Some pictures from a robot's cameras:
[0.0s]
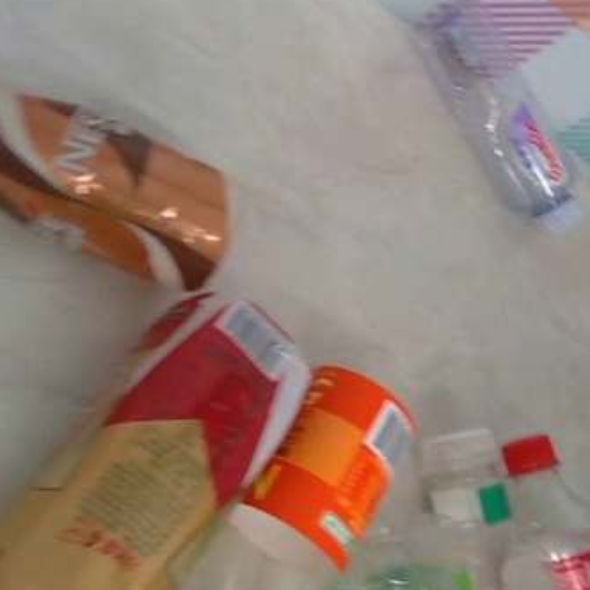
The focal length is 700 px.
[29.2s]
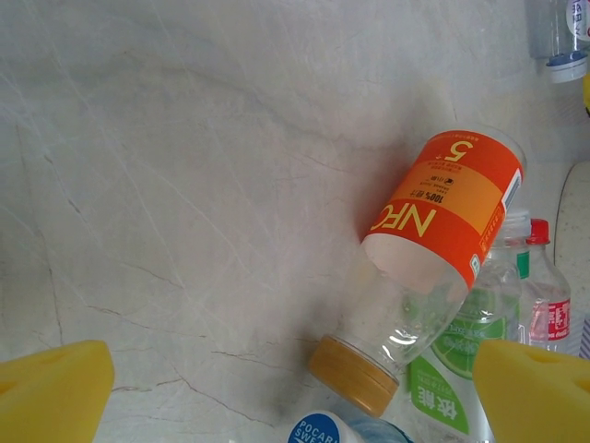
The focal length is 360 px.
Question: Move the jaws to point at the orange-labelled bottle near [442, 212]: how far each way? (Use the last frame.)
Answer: 7.2 centimeters right, then 0.1 centimeters up.

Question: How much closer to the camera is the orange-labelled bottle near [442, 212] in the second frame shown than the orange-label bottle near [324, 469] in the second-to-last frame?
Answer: 11.5 centimeters.

